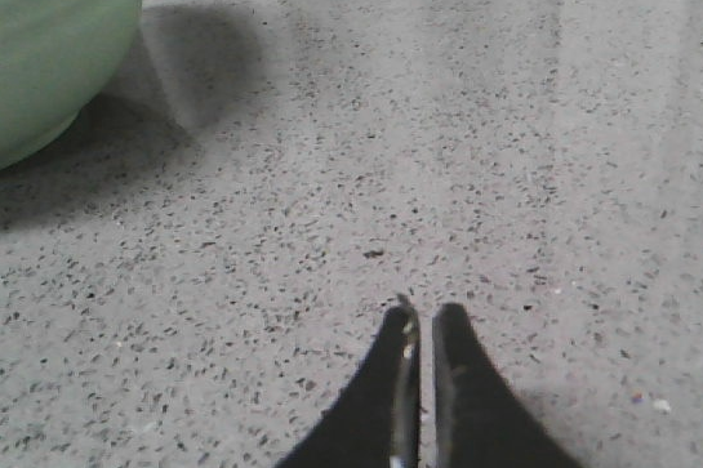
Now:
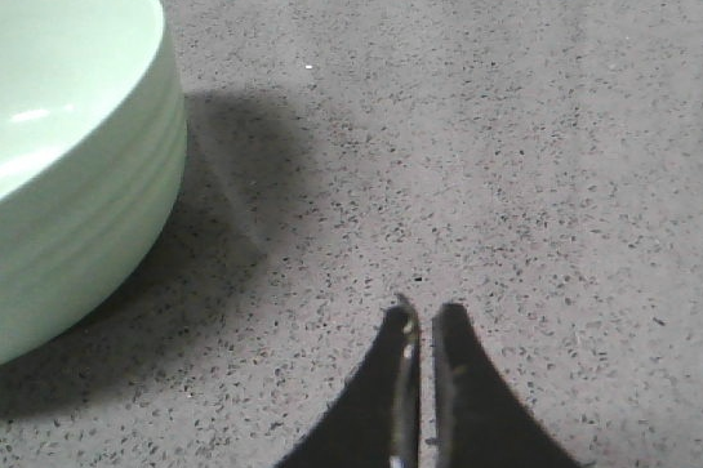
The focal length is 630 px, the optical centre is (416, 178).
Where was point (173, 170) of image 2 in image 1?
[123, 3]
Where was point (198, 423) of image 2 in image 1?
[123, 243]
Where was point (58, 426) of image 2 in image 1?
out of view
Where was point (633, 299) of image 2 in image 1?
[588, 149]
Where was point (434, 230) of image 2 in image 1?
[391, 102]
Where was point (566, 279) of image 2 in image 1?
[522, 135]
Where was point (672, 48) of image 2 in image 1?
out of view
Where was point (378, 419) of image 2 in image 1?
on the gripper
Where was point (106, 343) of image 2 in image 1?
[37, 184]
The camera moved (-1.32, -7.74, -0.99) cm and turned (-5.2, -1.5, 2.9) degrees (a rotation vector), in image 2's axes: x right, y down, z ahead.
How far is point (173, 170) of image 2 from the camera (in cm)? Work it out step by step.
Match in image 1: (123, 3)
Lens distortion: small
Without the rotation = (123, 3) rotated by (5.2, 1.5, -2.9) degrees = (125, -43)
Parallax in y = -43 - 170 = -213 px
Pixels from centre = -43 - 178 = -221 px
Depth = (focal length * move down - pixels from centre * move ahead) / parallax = (630 * (-7.74) - (-221) * (-0.99)) / (-213) = (-4876.2 - 218.79) / (-213) = -5094.99 / (-213) = 23.9 cm
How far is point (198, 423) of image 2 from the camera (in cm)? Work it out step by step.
Match in image 1: (123, 243)
Lens distortion: small
Without the rotation = (123, 243) rotated by (5.2, 1.5, -2.9) degrees = (147, 199)
Parallax in y = 199 - 423 = -224 px
Pixels from centre = 199 - 178 = 21 px
Depth = (focal length * move down - pixels from centre * move ahead) / parallax = (630 * (-7.74) - 21 * (-0.99)) / (-224) = (-4876.2 - (-20.79)) / (-224) = -4855.41 / (-224) = 21.7 cm
